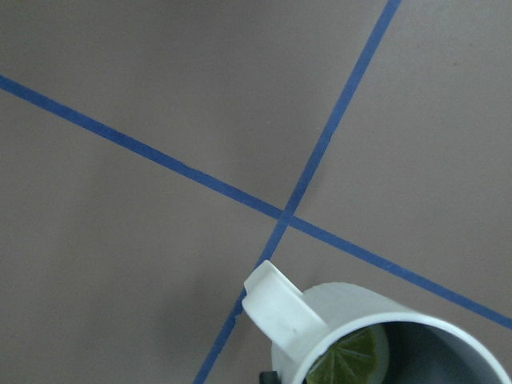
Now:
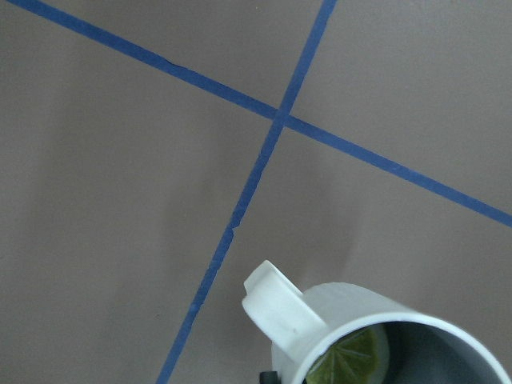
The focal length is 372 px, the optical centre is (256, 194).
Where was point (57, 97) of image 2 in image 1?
[79, 193]
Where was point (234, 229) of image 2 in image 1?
[236, 316]
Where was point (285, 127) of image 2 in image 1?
[289, 226]
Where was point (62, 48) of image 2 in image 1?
[88, 150]
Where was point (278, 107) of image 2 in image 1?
[283, 209]
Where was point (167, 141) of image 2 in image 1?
[179, 235]
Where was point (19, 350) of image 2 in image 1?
out of view
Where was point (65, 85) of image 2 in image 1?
[87, 182]
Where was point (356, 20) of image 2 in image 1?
[358, 135]
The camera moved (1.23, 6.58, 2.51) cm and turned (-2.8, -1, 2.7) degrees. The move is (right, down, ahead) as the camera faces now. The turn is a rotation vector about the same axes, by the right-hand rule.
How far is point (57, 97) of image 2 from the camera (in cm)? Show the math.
Same point in image 1: (79, 193)
Lens distortion: small
Corrected for the turn = (79, 193) rotated by (2.8, 1, -2.7) degrees = (86, 183)
Disparity in y = 183 - 97 = 86 px
Pixels from centre = 183 - 194 = -11 px
Depth = (focal length * move down - pixels from centre * move ahead) / disparity = (372 * 6.58 - (-11) * 2.51) / 86 = (2447.76 - (-27.61)) / 86 = 2475.37 / 86 = 28.8 cm
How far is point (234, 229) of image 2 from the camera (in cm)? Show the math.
Same point in image 1: (236, 316)
Lens distortion: small
Corrected for the turn = (236, 316) rotated by (2.8, 1, -2.7) degrees = (248, 297)
Disparity in y = 297 - 229 = 68 px
Pixels from centre = 297 - 194 = 103 px
Depth = (focal length * move down - pixels from centre * move ahead) / disparity = (372 * 6.58 - 103 * 2.51) / 68 = (2447.76 - 258.53) / 68 = 2189.23 / 68 = 32.2 cm
